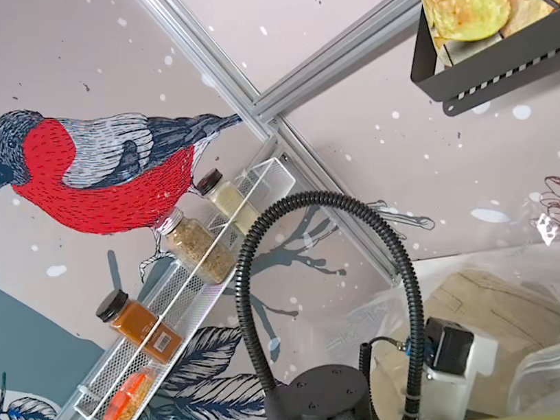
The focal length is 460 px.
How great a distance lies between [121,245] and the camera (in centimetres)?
73.6

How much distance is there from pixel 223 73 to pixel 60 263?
400 millimetres

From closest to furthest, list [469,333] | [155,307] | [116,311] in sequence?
[469,333] → [116,311] → [155,307]

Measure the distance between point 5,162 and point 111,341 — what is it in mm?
268

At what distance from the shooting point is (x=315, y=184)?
927 mm

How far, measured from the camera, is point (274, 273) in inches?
34.31

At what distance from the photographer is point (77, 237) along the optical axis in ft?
2.32

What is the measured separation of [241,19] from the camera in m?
0.79

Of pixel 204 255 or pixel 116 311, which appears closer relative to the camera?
pixel 116 311

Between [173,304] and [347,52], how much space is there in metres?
0.40

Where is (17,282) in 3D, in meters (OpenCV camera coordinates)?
(-0.350, 0.096, 0.656)

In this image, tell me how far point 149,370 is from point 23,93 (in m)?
0.40

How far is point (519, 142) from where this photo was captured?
66.9 centimetres

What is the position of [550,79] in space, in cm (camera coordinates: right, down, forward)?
(35.4, -15.6, 59.3)

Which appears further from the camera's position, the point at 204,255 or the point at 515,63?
the point at 204,255

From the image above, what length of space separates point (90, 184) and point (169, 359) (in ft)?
0.91

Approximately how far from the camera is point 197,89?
85.2 cm

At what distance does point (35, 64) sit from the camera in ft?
2.37

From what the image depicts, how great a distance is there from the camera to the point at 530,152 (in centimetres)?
66.9

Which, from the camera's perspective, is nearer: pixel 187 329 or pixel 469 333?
pixel 469 333

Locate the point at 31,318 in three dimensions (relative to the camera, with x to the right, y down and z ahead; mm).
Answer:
(-335, 142, 654)

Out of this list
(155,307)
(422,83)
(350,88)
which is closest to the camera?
(422,83)

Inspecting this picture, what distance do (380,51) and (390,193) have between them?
0.28 m
